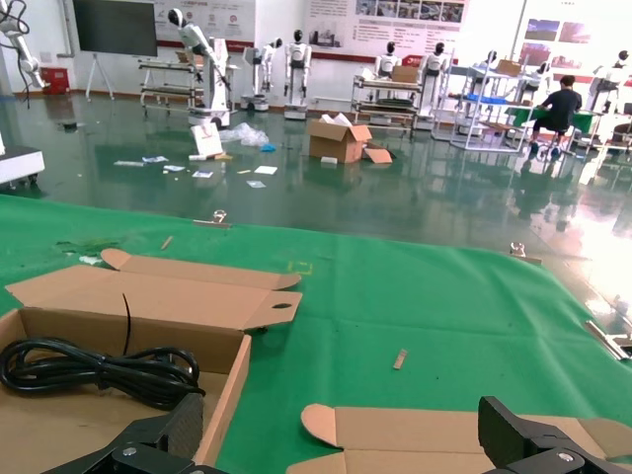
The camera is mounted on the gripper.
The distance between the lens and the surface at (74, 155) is 363 cm.
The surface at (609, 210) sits 369 cm from the camera.
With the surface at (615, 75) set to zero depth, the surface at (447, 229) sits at -199 cm.
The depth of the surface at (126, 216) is 74 cm.
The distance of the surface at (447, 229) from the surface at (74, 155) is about 344 cm.
